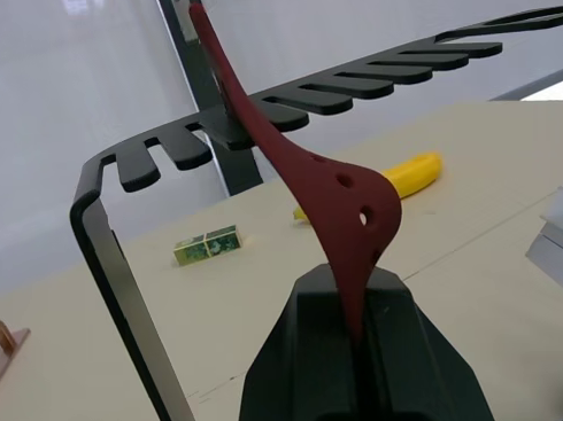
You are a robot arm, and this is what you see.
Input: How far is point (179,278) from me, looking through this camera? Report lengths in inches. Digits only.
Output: 20.1
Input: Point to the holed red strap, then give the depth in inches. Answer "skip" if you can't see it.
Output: (332,193), 3.0 in
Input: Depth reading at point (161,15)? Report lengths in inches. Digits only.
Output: 29.8
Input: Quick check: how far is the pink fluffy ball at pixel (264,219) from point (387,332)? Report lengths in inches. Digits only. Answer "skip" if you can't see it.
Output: skip
